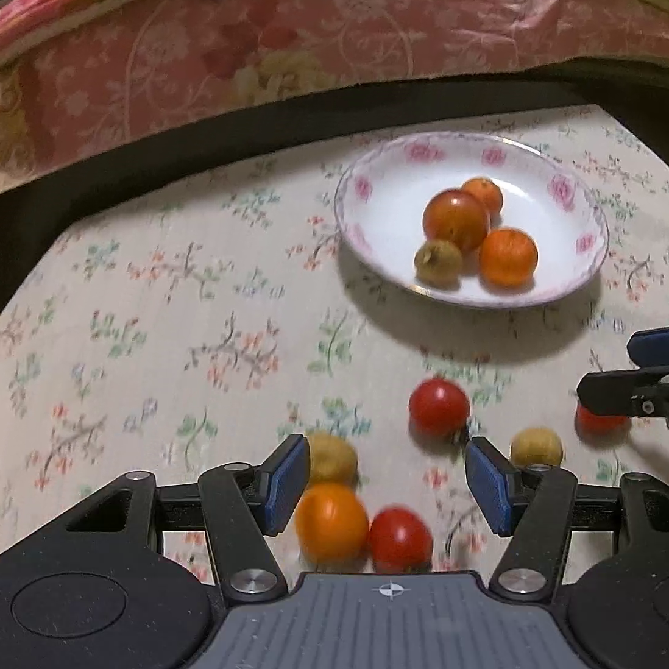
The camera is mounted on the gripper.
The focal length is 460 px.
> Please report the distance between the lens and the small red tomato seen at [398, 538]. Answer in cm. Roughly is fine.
roughly 17 centimetres
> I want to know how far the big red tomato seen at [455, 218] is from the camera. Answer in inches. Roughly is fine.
roughly 10 inches
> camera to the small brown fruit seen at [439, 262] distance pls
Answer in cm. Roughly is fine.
roughly 25 centimetres
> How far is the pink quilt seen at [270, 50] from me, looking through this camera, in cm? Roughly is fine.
roughly 30 centimetres
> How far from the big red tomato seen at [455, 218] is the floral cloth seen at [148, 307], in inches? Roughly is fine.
roughly 8 inches
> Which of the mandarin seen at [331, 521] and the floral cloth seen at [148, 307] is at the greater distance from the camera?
the floral cloth
